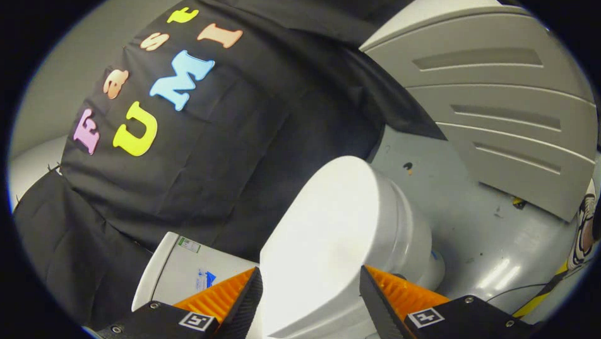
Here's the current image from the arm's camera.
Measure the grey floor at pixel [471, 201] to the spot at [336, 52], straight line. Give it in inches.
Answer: Roughly 40.8in.
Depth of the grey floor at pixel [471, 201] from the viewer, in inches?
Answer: Roughly 18.1in.
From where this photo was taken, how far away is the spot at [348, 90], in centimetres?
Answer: Roughly 105.7cm.
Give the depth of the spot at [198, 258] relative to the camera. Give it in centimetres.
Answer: Roughly 43.0cm.
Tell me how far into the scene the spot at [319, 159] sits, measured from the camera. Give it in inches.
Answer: Roughly 42.9in.
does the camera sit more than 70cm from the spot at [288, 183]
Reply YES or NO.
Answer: YES.
